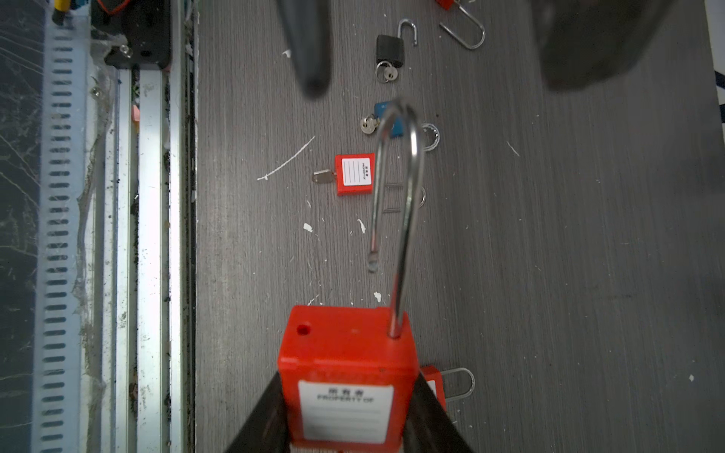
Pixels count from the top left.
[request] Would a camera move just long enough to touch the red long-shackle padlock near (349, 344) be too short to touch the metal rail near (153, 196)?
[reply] yes
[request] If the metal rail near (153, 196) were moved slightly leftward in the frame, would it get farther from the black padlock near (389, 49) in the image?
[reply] yes
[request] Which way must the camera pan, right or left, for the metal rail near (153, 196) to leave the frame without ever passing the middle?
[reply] right
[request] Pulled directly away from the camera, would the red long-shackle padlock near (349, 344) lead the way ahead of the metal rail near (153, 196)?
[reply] no
